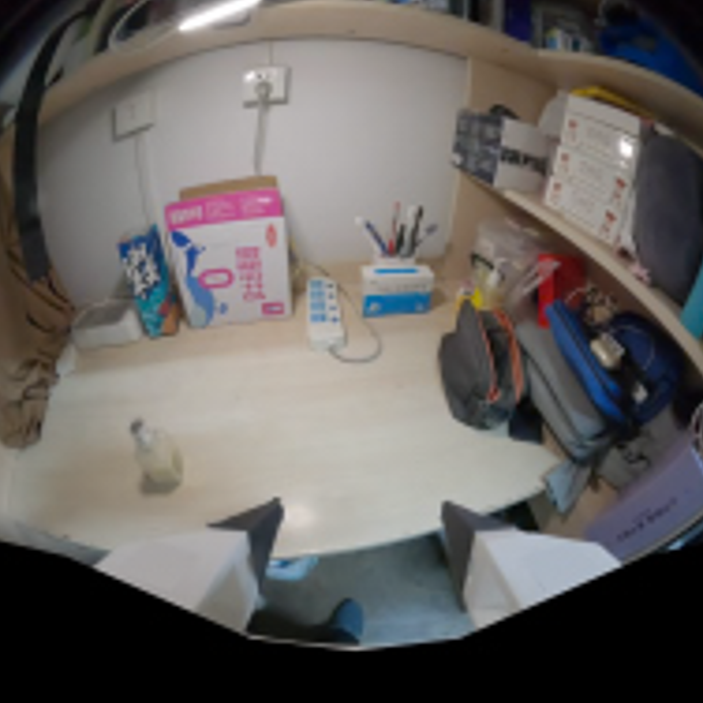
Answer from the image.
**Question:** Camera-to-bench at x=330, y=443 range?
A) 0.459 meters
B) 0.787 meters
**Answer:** A) 0.459 meters

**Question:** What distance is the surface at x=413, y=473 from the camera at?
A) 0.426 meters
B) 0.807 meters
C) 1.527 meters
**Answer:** A) 0.426 meters

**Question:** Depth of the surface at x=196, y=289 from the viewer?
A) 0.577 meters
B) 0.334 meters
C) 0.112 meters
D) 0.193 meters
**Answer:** A) 0.577 meters

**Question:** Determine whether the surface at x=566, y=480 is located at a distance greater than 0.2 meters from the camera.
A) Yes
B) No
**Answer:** A) Yes

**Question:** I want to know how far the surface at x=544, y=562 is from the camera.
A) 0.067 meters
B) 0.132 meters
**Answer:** A) 0.067 meters

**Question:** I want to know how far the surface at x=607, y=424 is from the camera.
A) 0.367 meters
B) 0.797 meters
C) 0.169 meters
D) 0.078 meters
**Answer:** A) 0.367 meters

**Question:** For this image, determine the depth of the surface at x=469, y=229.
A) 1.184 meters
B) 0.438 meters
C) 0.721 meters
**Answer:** C) 0.721 meters

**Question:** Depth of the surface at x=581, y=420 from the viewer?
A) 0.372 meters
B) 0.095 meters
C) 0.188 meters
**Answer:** A) 0.372 meters

